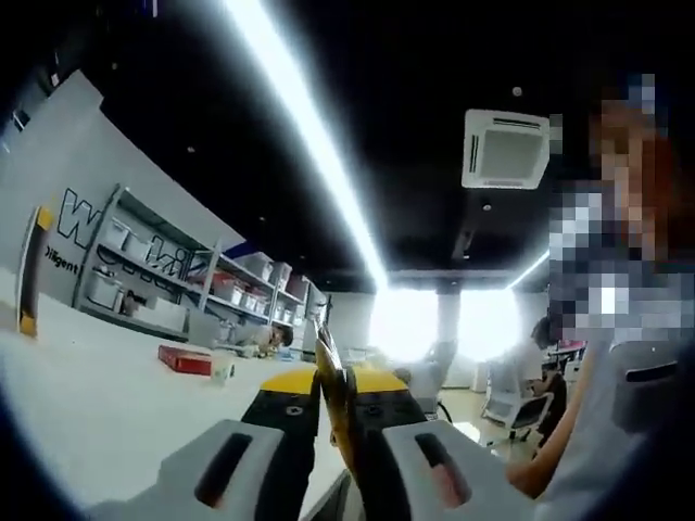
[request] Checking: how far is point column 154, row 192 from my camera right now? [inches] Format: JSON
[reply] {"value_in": 78.8}
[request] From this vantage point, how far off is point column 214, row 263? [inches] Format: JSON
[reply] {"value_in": 95.5}
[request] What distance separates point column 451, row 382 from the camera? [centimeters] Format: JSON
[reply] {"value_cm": 395.4}
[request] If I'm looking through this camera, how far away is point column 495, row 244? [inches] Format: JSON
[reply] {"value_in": 124.3}
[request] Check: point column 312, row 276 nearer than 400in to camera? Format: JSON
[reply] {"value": true}
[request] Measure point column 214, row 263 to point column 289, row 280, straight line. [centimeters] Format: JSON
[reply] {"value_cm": 219.2}
